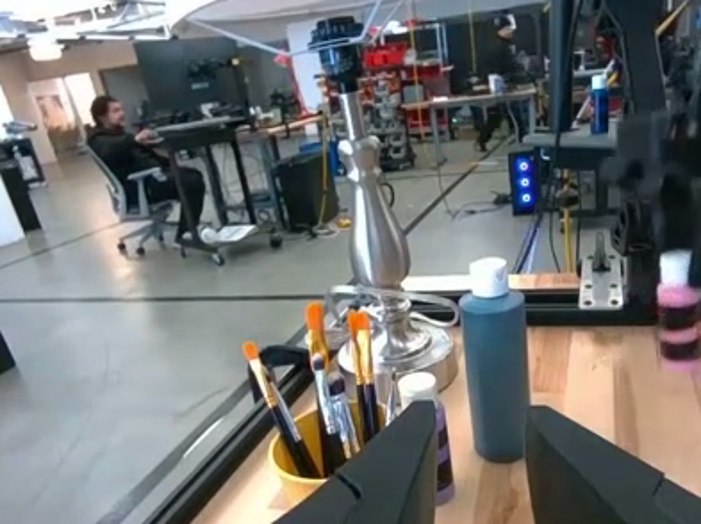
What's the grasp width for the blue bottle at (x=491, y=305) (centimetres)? A gripper closing on the blue bottle at (x=491, y=305) needs an opening of about 4.6 cm.
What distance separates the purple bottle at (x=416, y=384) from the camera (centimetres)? The purple bottle at (x=416, y=384) is at a depth of 40.4 cm.
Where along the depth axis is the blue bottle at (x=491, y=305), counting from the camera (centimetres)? Seen from the camera, the blue bottle at (x=491, y=305) lies at a depth of 41.8 cm.
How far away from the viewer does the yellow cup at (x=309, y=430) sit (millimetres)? The yellow cup at (x=309, y=430) has a depth from the camera of 365 mm.
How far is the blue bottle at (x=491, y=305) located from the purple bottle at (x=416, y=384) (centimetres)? The distance from the blue bottle at (x=491, y=305) to the purple bottle at (x=416, y=384) is 7.8 cm.
